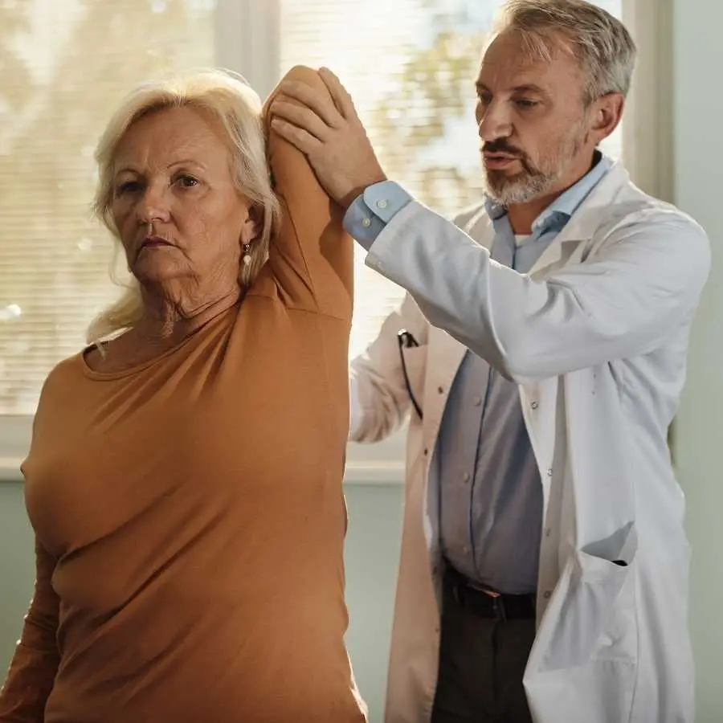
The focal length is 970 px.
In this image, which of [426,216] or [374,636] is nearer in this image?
[426,216]

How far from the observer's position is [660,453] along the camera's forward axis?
1.60m

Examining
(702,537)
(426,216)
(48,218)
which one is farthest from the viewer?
(48,218)

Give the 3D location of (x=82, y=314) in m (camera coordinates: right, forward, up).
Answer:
(-0.70, 2.42, 0.12)

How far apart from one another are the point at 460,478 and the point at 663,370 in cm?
39

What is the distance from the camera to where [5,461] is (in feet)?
7.69

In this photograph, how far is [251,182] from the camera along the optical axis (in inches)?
47.6

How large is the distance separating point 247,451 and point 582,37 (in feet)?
3.18

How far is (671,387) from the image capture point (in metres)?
1.62

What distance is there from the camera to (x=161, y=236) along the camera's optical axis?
120cm

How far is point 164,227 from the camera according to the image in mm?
1198

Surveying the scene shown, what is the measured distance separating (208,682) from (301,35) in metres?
1.60

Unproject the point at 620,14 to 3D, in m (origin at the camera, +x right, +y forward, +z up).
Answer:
(0.58, 2.15, 0.77)

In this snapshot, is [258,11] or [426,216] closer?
[426,216]

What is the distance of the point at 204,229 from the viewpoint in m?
1.21

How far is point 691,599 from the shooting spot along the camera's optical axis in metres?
2.05

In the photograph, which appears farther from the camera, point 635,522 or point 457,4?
point 457,4

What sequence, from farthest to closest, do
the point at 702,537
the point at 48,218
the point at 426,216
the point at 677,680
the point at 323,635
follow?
the point at 48,218
the point at 702,537
the point at 677,680
the point at 426,216
the point at 323,635

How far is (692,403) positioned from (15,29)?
182 centimetres

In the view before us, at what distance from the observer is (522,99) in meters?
1.62

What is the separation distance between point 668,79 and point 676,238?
72cm

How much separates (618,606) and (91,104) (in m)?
1.69

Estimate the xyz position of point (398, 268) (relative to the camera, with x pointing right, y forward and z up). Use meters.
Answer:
(0.05, 1.32, 0.13)
